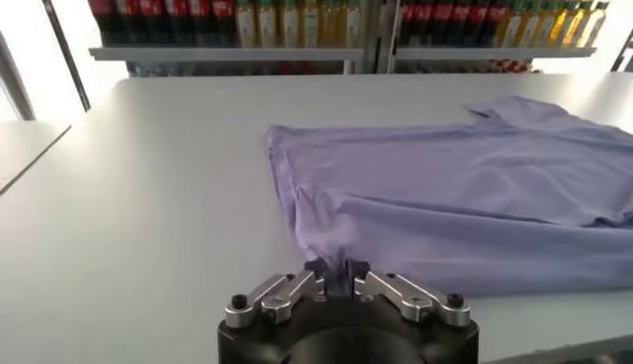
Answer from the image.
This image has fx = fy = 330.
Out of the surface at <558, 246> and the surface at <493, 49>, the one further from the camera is the surface at <493, 49>.
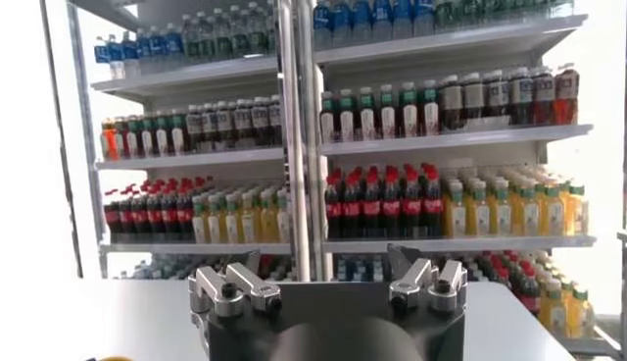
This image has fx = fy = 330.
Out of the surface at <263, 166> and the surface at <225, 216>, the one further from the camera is the surface at <263, 166>.
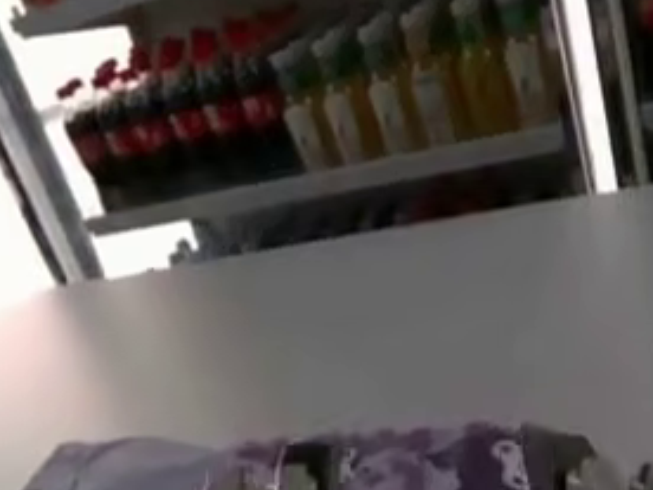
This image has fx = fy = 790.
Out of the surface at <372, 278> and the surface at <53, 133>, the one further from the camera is the surface at <53, 133>.
